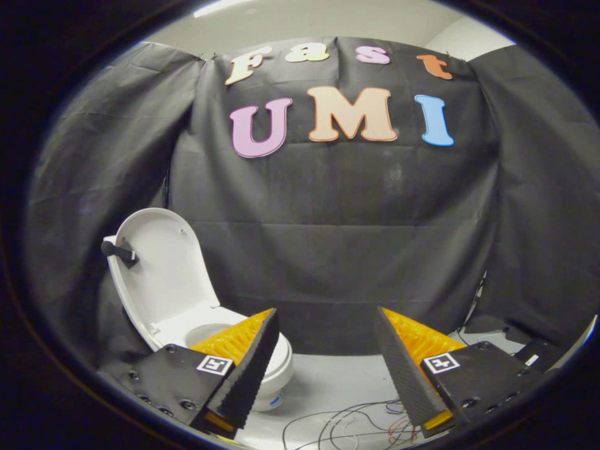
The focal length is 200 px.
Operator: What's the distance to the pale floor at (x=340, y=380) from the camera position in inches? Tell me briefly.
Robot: Around 22.0 inches.
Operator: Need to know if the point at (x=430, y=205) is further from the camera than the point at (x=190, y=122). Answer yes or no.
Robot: No
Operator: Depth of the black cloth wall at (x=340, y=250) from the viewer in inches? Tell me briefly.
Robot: Maybe 30.9 inches.
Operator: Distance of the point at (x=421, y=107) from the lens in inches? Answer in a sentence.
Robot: The point at (x=421, y=107) sits about 25.7 inches away.
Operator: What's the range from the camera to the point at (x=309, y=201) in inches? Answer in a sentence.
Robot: I'd estimate 31.1 inches.
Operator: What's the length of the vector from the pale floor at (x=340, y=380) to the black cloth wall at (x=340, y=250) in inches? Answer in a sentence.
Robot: It comes to 24.6 inches.
